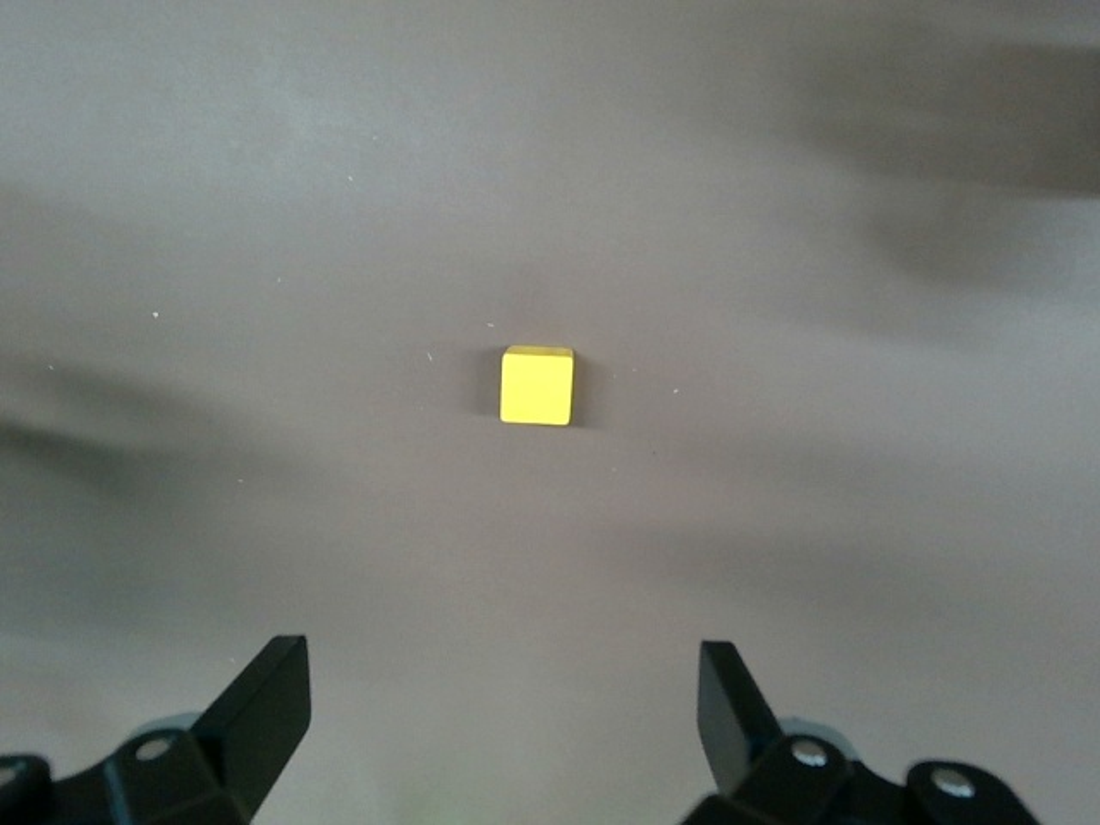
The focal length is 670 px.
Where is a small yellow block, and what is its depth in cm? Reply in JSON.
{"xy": [537, 373], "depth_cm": 47.1}
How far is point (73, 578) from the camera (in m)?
0.579
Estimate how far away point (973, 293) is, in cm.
49.0
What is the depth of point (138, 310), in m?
0.521
